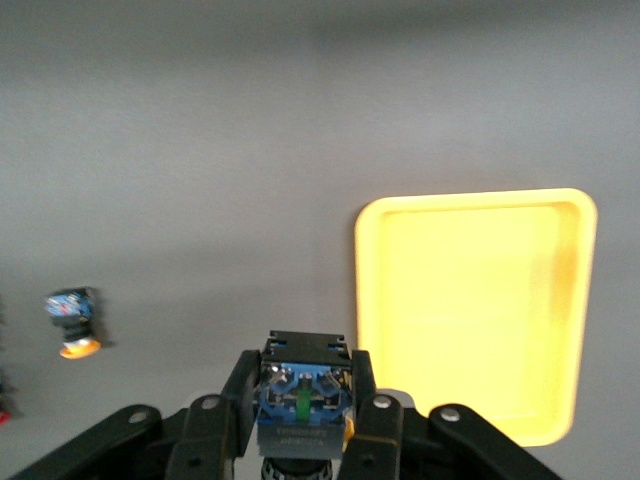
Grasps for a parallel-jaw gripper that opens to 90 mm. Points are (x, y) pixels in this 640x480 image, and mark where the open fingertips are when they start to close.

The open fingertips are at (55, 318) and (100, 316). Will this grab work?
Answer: Yes

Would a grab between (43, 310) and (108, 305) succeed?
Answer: Yes

